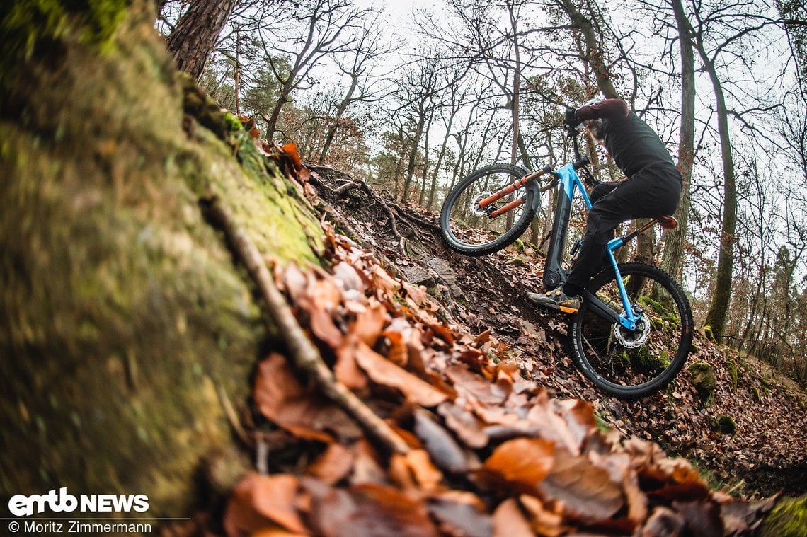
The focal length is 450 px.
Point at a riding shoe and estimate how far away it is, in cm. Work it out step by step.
Pixel: (556, 301)
Opposite edges: (527, 295), (580, 305)
Size in the image = sqrt((580 - 527)**2 + (305 - 295)**2) = 54 px
Physical size ~ 28.0 cm
Distance from the camera = focal length * physical size / size in the image = 450 * 28.0 / 54 = 233.3 cm
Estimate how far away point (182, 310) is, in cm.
74.0
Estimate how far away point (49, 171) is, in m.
0.738
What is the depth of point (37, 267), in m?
0.715
